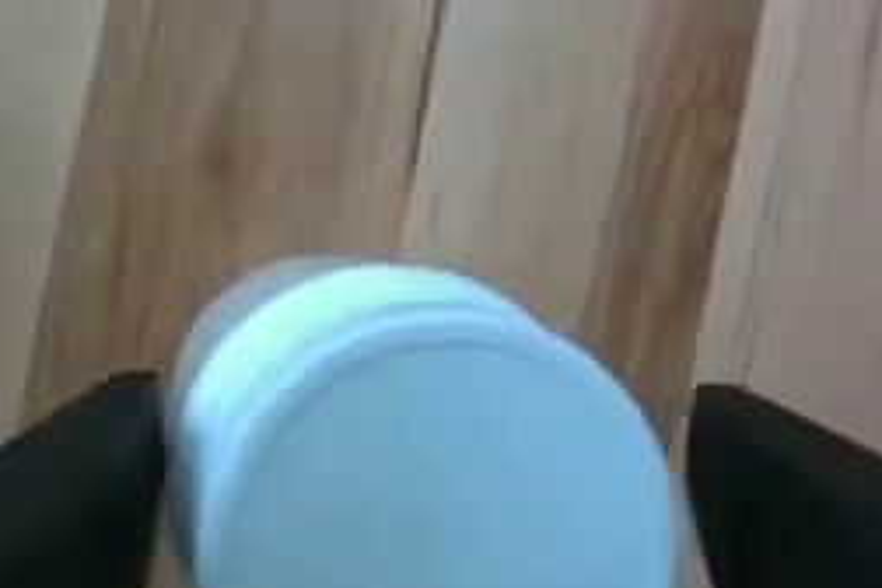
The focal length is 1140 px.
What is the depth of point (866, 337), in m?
0.161
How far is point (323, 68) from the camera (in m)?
0.150
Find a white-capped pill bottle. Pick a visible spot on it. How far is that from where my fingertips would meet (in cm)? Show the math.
Where the fingertips would meet: pixel (446, 442), depth ≈ 11.0 cm
White-capped pill bottle: pixel (418, 523), depth ≈ 8.0 cm
Ahead = object depth - fingertip depth = 8.0 - 11.0 = -3.0 cm
Right of the fingertips ≈ -0.5 cm
Down from the fingertips ≈ 0.1 cm
Total distance = √(ahead² + right² + down²) = √((-3.0)² + (-0.5)² + 0.1²) = 3.0 cm
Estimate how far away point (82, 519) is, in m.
0.082
